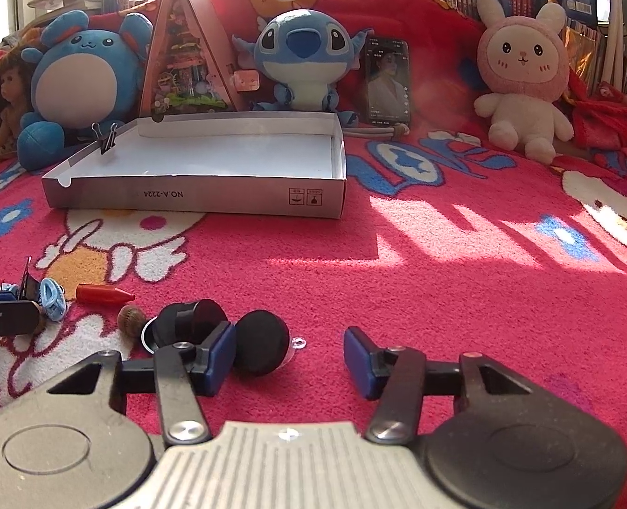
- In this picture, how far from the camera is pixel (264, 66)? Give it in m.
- Maybe 0.456 m.
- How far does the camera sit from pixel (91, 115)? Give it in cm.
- It's about 43.6 cm away.
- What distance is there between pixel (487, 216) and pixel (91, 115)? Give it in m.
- Looks like 0.562 m.
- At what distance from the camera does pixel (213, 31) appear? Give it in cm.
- Approximately 43.7 cm.
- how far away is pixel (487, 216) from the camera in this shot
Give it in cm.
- The camera is 29.8 cm from pixel (487, 216).
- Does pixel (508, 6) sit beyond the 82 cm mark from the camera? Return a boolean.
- false
